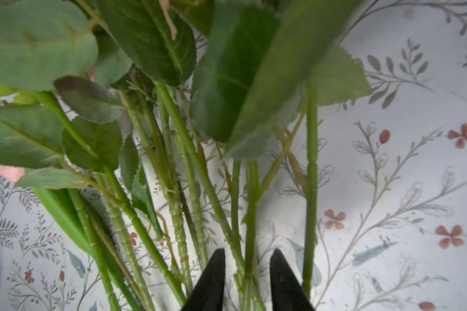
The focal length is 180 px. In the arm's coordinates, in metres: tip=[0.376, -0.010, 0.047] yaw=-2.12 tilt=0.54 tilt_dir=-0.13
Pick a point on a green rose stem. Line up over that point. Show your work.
Green rose stem: at (45, 97)
Where the gripper would land: (254, 239)
Error right in the picture: about -0.116 m
Error up in the picture: about 0.083 m
Picture right, in the arm's axes = (cos(yaw), sin(yaw)) = (cos(-2.12), sin(-2.12)) = (-0.522, -0.853)
Picture up, in the arm's axes = (-sin(yaw), cos(yaw)) = (0.853, -0.522)
Move = error right * picture right + error up * picture up = -0.116 * (-0.522, -0.853) + 0.083 * (0.853, -0.522) = (0.131, 0.056) m
New position = tip + move = (0.376, -0.010) + (0.131, 0.056) = (0.507, 0.046) m
Distance to move = sqrt(0.131^2 + 0.056^2) = 0.142 m
Lined up before moving (within 0.02 m)? 0.142 >= 0.02, so no
